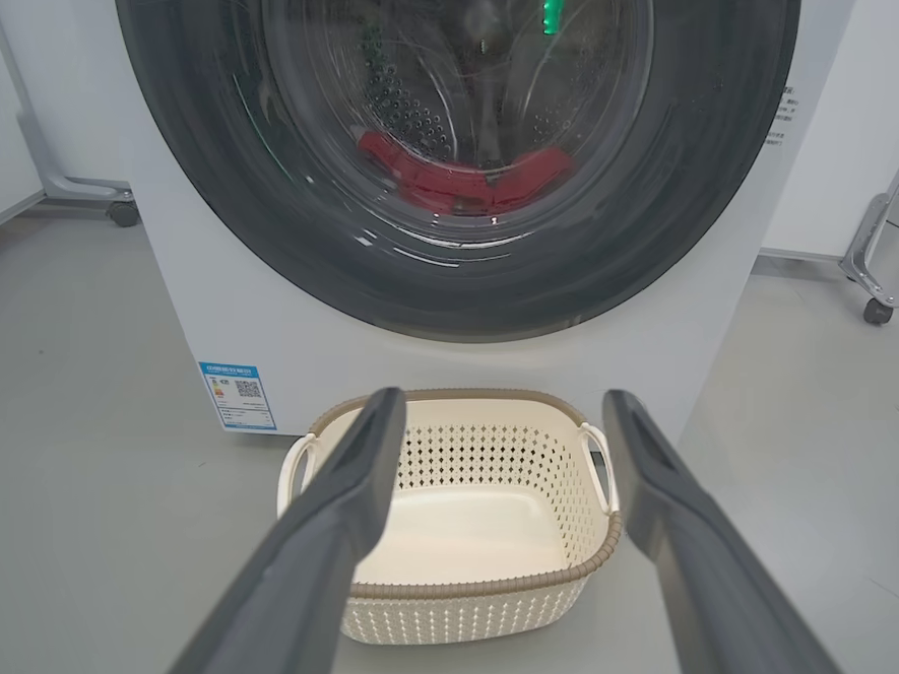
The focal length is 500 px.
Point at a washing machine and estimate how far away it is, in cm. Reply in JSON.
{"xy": [456, 154], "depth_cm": 47.9}
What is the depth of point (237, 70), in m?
0.365
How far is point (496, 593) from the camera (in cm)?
36.7
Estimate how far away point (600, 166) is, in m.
0.428
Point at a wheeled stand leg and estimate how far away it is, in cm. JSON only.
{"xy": [853, 263], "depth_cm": 110.1}
